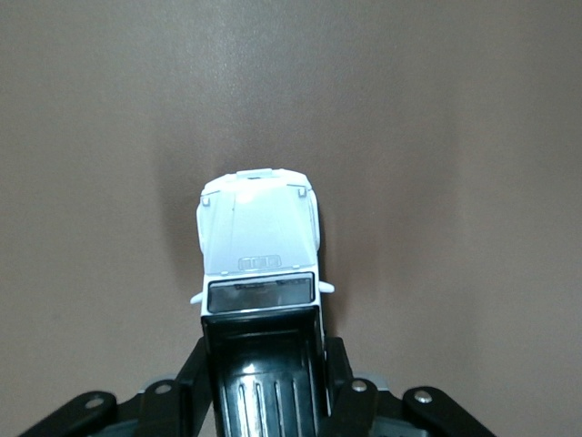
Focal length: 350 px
Of the point at (521, 421) and the white hood seen at (259, 228), which is a longer way from the camera?
Answer: The point at (521, 421) is more distant.
Quick one: depth of the point at (473, 268)?
Answer: About 7 inches.
How far is the point at (226, 256) from me, looking through this camera?
Answer: Roughly 6 inches from the viewpoint.
How far from the camera would you say the point at (300, 126) is?
Answer: It's roughly 7 inches from the lens.
Could you estimate how far the point at (506, 92) is from the camera?
Answer: 7 inches, roughly.
